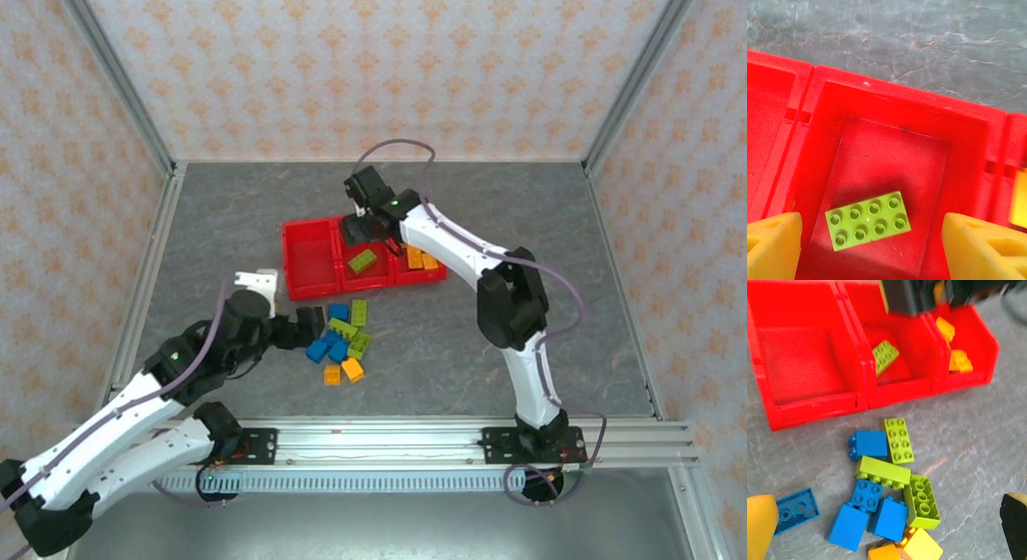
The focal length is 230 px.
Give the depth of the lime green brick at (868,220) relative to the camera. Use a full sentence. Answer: Measured from the camera, the lime green brick at (868,220) is 180 mm away.
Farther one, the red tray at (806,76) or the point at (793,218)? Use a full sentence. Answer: In this photo, of the red tray at (806,76) and the point at (793,218), the more distant one is the red tray at (806,76).
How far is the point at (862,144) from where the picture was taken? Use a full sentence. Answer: The picture puts the point at (862,144) at a depth of 209 mm.
